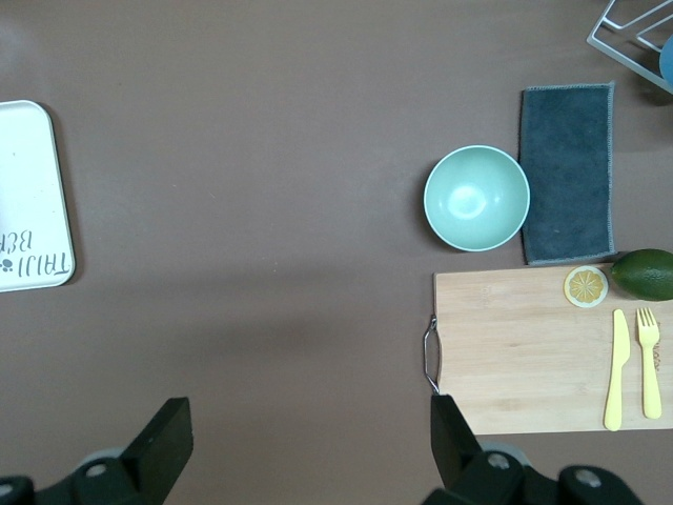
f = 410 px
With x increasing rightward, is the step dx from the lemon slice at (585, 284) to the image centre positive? no
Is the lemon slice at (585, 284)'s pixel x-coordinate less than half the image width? no
